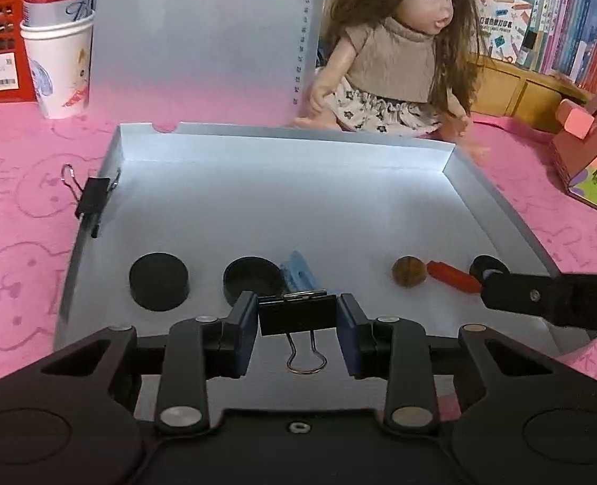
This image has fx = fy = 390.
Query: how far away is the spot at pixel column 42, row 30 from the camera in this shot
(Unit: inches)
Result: about 10.0 inches
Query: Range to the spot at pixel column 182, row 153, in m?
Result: about 0.293 meters
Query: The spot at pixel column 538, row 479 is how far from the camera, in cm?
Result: about 4.2 centimeters
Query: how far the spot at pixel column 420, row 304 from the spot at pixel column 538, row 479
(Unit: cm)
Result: about 20.2 centimeters
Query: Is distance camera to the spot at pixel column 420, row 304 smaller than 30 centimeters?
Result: yes
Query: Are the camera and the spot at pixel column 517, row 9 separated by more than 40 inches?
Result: no
